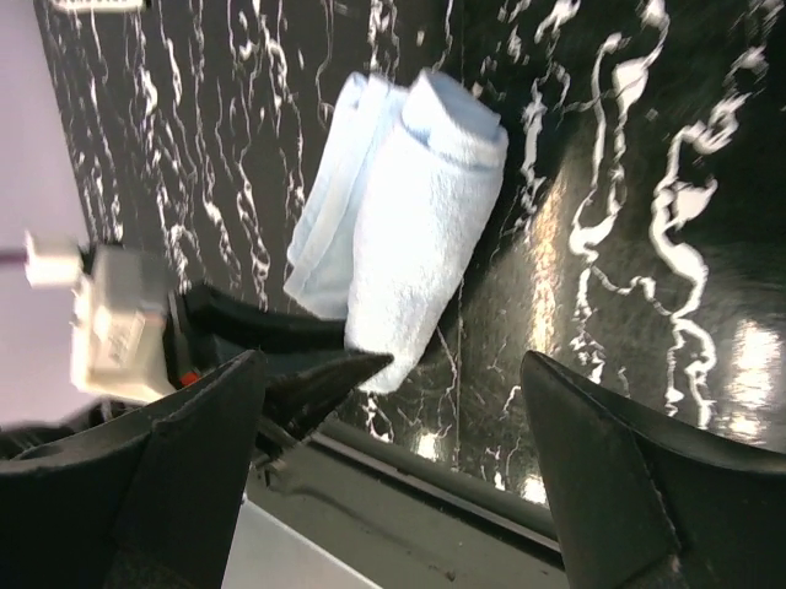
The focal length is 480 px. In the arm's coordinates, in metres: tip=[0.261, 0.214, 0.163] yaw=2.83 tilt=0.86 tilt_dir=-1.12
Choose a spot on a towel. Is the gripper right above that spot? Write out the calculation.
Towel: at (435, 174)
Spot straight below the gripper: (568, 273)
Gap right in the picture ≈ -0.044 m
Gap up in the picture ≈ 0.053 m
Picture right, in the arm's axes = (cos(yaw), sin(yaw)) = (cos(2.83), sin(2.83)) = (-0.952, 0.307)
Picture up, in the arm's axes = (-sin(yaw), cos(yaw)) = (-0.307, -0.952)
Move = gap right × picture right + gap up × picture up = -0.044 × (-0.952, 0.307) + 0.053 × (-0.307, -0.952) = (0.026, -0.064) m
Target = tip + move = (0.261, 0.214) + (0.026, -0.064) = (0.287, 0.150) m
Distance to move = √(0.026² + (-0.064)²) = 0.069 m
Lined up (within 0.02 m)? 0.069 ≥ 0.02, so no
